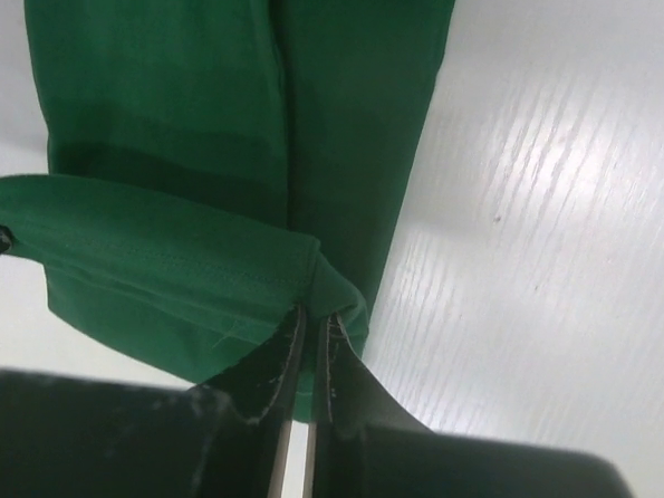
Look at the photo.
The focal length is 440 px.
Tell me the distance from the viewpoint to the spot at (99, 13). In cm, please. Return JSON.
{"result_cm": 21.0}
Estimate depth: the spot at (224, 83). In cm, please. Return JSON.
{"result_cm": 20.5}
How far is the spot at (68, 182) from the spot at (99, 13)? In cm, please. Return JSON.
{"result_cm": 8.4}
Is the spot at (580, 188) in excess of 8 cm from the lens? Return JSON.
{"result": true}
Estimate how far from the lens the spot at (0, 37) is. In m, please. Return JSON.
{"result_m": 0.233}
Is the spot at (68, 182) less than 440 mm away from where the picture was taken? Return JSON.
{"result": true}
